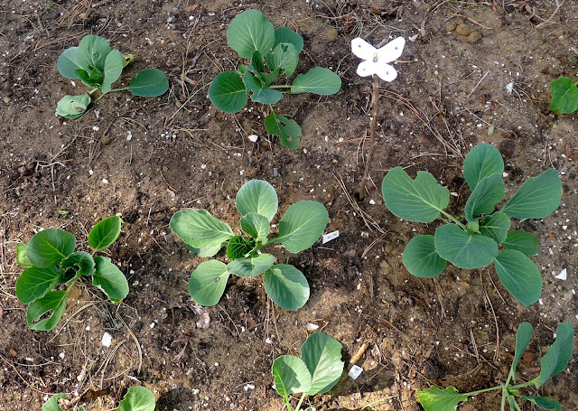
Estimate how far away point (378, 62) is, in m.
0.717
